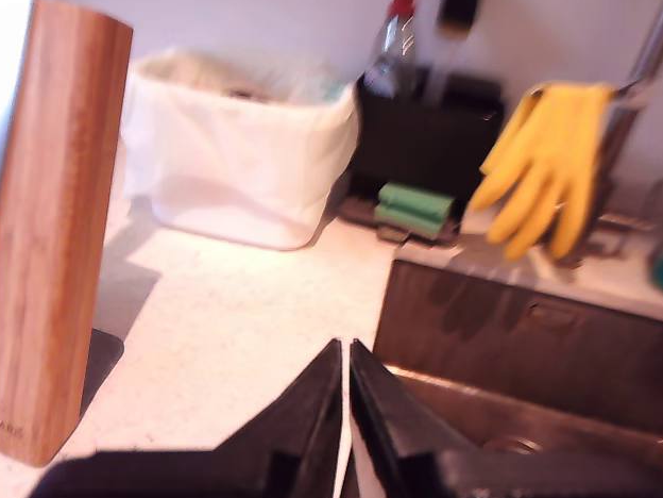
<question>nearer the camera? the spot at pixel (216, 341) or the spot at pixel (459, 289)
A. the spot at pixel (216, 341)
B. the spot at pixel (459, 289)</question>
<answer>A</answer>
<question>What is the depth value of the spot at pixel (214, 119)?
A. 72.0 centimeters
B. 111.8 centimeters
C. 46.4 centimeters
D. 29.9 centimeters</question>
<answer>C</answer>
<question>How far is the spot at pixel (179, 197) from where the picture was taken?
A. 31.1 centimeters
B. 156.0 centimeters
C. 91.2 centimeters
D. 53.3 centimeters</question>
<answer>D</answer>
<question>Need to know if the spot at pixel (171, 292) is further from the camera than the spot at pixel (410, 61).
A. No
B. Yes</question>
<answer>A</answer>
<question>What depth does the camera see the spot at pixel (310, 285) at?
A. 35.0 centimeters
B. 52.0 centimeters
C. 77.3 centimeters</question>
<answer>B</answer>
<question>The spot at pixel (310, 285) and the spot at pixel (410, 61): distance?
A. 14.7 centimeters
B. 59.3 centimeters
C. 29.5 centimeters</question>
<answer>C</answer>
